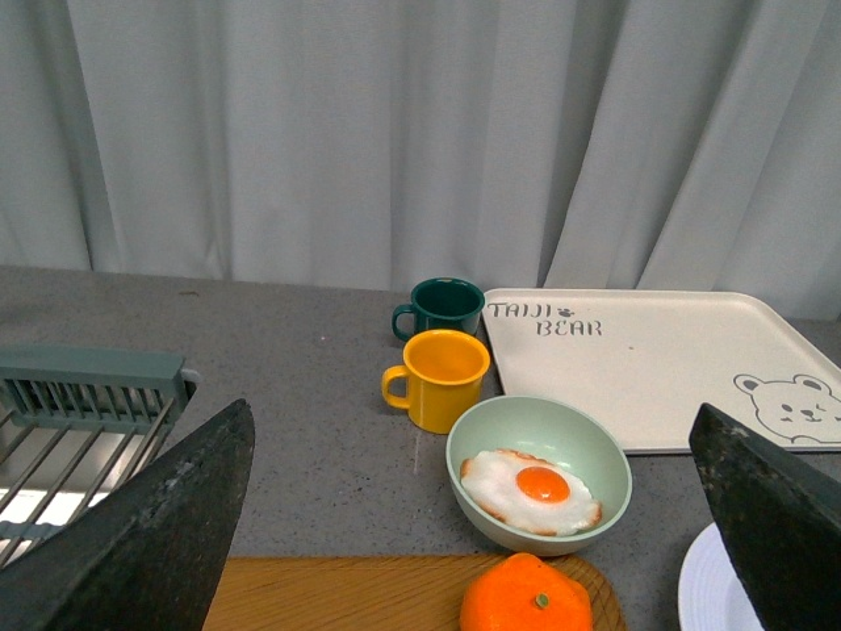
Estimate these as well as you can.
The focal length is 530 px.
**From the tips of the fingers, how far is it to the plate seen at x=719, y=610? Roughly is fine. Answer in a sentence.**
The gap between the jaw tips and the plate seen at x=719, y=610 is about 33 centimeters.

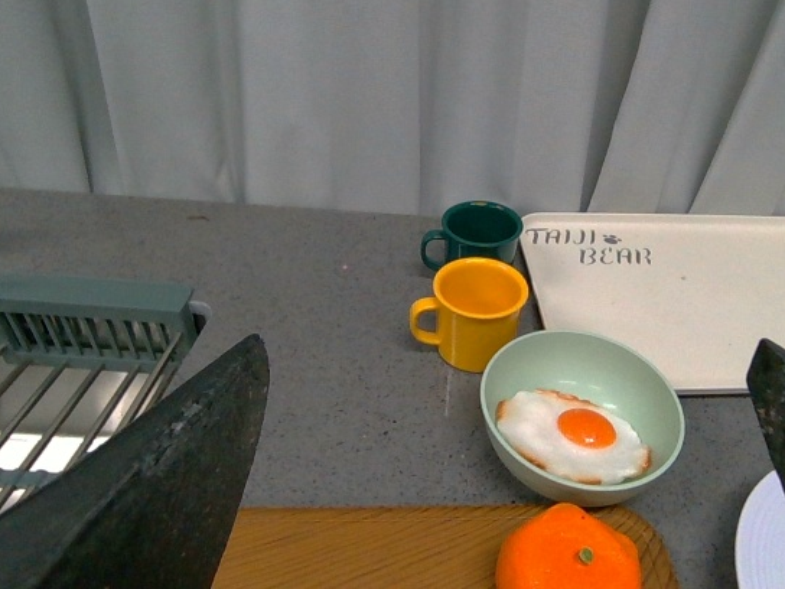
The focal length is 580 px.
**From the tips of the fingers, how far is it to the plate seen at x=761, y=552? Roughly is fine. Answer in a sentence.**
The gap between the jaw tips and the plate seen at x=761, y=552 is about 33 centimeters.

